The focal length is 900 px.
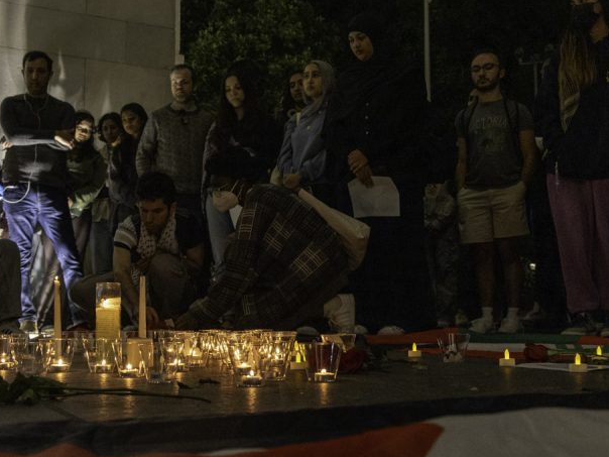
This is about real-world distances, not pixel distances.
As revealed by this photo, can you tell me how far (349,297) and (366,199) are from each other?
111cm

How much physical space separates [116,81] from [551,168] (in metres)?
4.83

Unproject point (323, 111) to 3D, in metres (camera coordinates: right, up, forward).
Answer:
(0.13, 0.83, 6.46)

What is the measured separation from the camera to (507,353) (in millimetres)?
3533

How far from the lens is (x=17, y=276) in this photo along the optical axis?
645cm

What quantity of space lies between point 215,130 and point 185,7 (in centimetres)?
1661

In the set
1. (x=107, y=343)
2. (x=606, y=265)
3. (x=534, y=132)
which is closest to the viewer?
(x=107, y=343)

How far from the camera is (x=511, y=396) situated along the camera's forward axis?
2242 mm

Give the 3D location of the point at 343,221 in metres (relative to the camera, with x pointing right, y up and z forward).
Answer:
(0.20, 0.04, 4.86)

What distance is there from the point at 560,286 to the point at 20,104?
4441 mm

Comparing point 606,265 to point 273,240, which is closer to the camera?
point 273,240

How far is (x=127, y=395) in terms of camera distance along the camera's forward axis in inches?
102

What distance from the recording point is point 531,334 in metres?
5.94

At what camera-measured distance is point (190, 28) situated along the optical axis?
72.6 ft

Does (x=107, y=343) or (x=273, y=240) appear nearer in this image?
(x=107, y=343)

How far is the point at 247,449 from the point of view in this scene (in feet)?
5.27

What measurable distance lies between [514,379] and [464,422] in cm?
142

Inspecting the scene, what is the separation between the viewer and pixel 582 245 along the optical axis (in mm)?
5645

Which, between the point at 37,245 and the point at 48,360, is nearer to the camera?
the point at 48,360

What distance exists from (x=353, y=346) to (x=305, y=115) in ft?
11.6

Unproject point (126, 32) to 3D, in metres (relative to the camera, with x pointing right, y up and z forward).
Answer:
(-1.83, 2.01, 9.21)

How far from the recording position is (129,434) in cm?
177

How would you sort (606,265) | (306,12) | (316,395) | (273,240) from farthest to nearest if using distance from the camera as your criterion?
(306,12) > (606,265) > (273,240) > (316,395)
